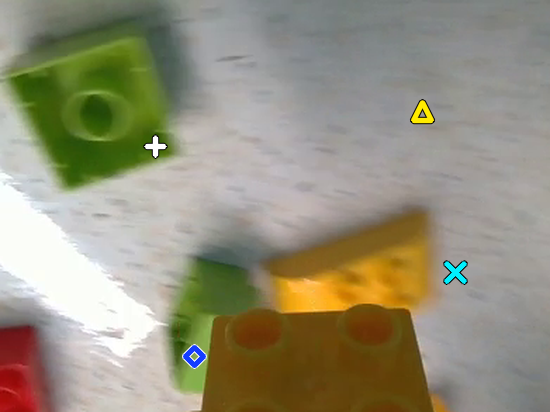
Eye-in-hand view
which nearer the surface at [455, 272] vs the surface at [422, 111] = surface at [422, 111]
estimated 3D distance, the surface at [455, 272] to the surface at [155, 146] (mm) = 135
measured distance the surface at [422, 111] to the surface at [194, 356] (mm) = 108
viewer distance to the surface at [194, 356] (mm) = 166
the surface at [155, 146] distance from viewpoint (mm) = 145
